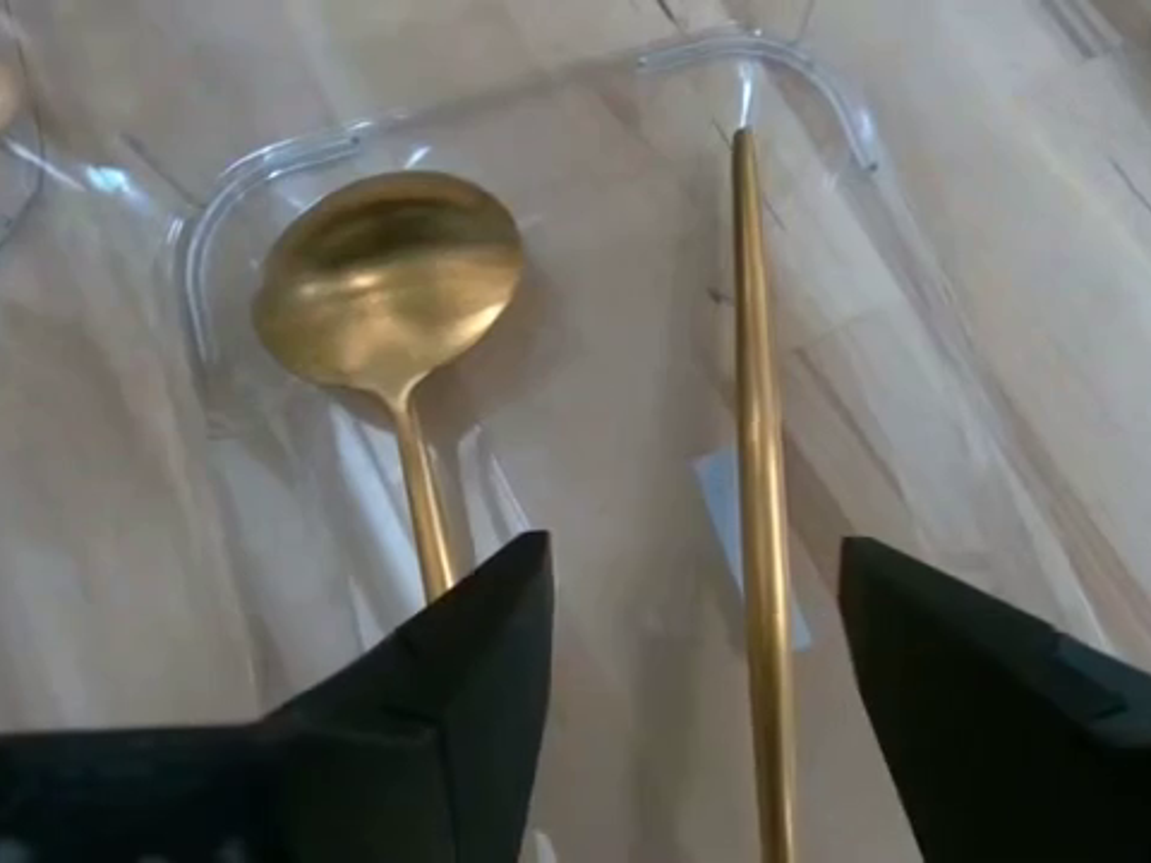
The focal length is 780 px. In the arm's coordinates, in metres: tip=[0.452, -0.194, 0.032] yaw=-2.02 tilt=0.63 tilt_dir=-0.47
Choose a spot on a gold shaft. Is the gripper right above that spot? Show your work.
Gold shaft: pixel (763, 511)
Going straight down, the gripper lands at: (699, 578)
Error right in the picture ≈ 0.012 m
Error up in the picture ≈ 0.012 m
Picture right, in the arm's axes = (cos(yaw), sin(yaw)) = (cos(-2.02), sin(-2.02)) = (-0.434, -0.901)
Picture up, in the arm's axes = (-sin(yaw), cos(yaw)) = (0.901, -0.434)
Move = error right × picture right + error up × picture up = 0.012 × (-0.434, -0.901) + 0.012 × (0.901, -0.434) = (0.006, -0.016) m
Goal = tip + move = (0.452, -0.194) + (0.006, -0.016) = (0.458, -0.210) m
Length of the move = √(0.006² + (-0.016)²) = 0.017 m
Lined up (within 0.02 m)? 0.017 < 0.02, so yes
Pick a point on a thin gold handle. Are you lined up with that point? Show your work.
Thin gold handle: pixel (428, 523)
Going straight down, the gripper lands at: (699, 578)
Error right in the picture ≈ -0.049 m
Error up in the picture ≈ 0.010 m
Picture right, in the arm's axes = (cos(yaw), sin(yaw)) = (cos(-2.02), sin(-2.02)) = (-0.434, -0.901)
Picture up, in the arm's axes = (-sin(yaw), cos(yaw)) = (0.901, -0.434)
Move = error right × picture right + error up × picture up = -0.049 × (-0.434, -0.901) + 0.010 × (0.901, -0.434) = (0.030, 0.040) m
Goal = tip + move = (0.452, -0.194) + (0.030, 0.040) = (0.482, -0.154) m
Length of the move = √(0.030² + 0.040²) = 0.050 m
Lined up (within 0.02 m)? 0.050 ≥ 0.02, so no
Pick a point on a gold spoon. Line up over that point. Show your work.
Gold spoon: pixel (392, 279)
Going straight down, the gripper lands at: (699, 578)
Error right in the picture ≈ -0.056 m
Error up in the picture ≈ 0.053 m
Picture right, in the arm's axes = (cos(yaw), sin(yaw)) = (cos(-2.02), sin(-2.02)) = (-0.434, -0.901)
Picture up, in the arm's axes = (-sin(yaw), cos(yaw)) = (0.901, -0.434)
Move = error right × picture right + error up × picture up = -0.056 × (-0.434, -0.901) + 0.053 × (0.901, -0.434) = (0.072, 0.027) m
Goal = tip + move = (0.452, -0.194) + (0.072, 0.027) = (0.524, -0.167) m
Length of the move = √(0.072² + 0.027²) = 0.077 m
Lined up before the move (within 0.02 m)? 0.077 ≥ 0.02, so no
